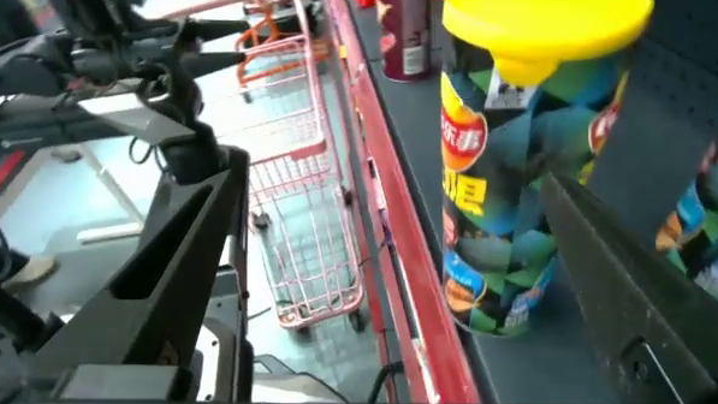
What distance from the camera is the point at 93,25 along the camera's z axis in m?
0.478

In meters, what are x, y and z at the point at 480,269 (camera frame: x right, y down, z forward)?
(0.070, 0.039, 0.225)

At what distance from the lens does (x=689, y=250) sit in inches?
10.01

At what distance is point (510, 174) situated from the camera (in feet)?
0.574

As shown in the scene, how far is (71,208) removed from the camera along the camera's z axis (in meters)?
1.918

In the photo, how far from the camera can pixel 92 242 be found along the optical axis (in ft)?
5.630

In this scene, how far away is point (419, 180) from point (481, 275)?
0.163 metres

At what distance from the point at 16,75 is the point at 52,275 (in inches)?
57.90

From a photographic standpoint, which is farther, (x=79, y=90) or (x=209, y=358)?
(x=79, y=90)

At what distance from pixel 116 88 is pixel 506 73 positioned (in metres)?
0.549

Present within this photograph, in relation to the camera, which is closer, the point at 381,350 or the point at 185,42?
the point at 185,42

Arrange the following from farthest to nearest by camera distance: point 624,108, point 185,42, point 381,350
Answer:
point 381,350, point 185,42, point 624,108

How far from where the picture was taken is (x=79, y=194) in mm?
1990

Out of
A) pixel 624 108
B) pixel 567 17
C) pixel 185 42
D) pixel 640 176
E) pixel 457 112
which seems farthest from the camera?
pixel 185 42

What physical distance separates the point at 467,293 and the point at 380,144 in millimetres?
242

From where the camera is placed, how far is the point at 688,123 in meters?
0.394

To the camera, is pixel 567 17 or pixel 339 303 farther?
pixel 339 303

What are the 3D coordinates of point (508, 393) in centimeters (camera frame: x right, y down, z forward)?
(9.0, 11.6, 23.6)

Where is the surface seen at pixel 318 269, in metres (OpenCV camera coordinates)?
(-0.145, 0.246, 1.409)

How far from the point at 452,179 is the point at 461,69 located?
0.190ft

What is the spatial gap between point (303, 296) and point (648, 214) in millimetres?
1050

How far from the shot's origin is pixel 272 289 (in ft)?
4.184

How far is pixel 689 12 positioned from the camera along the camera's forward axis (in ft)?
1.234
